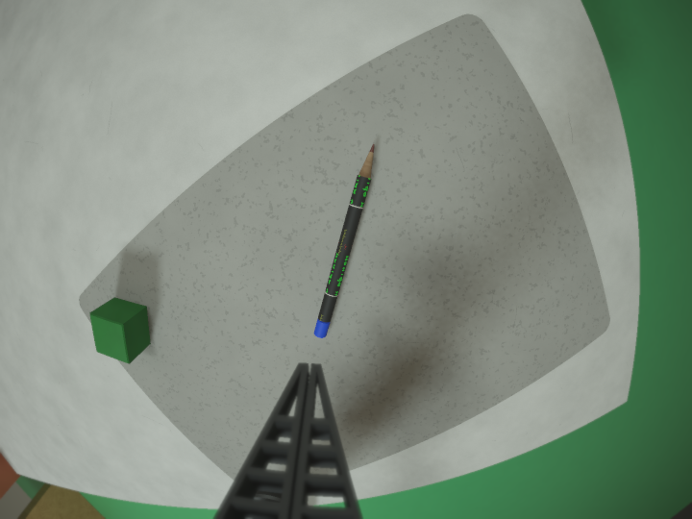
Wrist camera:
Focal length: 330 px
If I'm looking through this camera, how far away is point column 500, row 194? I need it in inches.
8.7 inches
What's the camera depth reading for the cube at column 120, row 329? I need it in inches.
8.6 inches
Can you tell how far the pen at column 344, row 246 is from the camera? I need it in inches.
8.9 inches
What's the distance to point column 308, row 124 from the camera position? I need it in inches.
8.4 inches
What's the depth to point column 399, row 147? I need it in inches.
8.5 inches
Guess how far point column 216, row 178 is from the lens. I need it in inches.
8.9 inches
